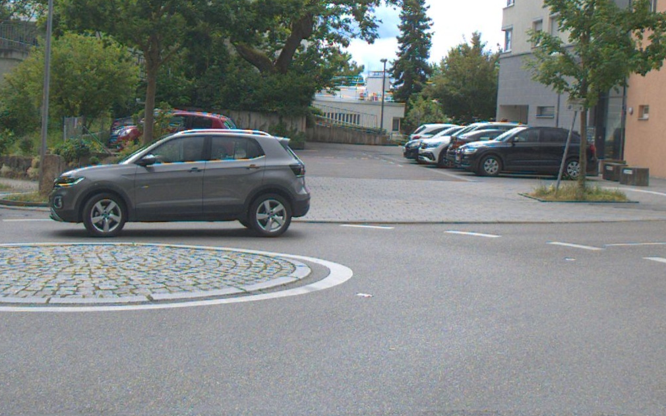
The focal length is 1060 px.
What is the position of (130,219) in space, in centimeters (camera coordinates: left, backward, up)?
(308, -1608, -17)

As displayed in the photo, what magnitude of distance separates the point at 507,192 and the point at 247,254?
13.5m

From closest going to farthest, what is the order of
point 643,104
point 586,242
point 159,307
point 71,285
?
1. point 159,307
2. point 71,285
3. point 586,242
4. point 643,104

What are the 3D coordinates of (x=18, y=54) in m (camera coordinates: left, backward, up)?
(14.32, -47.32, 6.65)

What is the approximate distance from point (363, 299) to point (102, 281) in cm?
259

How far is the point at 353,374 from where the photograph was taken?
273 inches

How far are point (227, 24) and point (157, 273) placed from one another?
16.9 m

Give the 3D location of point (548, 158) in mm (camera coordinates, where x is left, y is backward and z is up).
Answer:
(-6704, -33805, 1479)

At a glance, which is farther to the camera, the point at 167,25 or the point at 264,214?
the point at 167,25

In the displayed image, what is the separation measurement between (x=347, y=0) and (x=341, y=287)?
1568 inches

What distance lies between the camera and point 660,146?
1482 inches

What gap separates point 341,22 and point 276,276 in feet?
131

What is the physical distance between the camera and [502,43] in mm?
64416

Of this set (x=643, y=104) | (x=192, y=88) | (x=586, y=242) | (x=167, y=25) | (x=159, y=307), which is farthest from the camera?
(x=192, y=88)

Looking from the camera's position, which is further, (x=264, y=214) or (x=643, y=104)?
(x=643, y=104)

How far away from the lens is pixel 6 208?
2209 centimetres

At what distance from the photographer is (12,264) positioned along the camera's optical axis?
11429mm

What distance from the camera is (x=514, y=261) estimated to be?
13656mm

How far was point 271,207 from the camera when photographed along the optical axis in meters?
16.4

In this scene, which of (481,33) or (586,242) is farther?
(481,33)

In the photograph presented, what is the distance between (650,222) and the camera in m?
19.4

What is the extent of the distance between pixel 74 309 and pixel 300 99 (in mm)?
42290

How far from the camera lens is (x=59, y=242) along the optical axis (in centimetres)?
1470
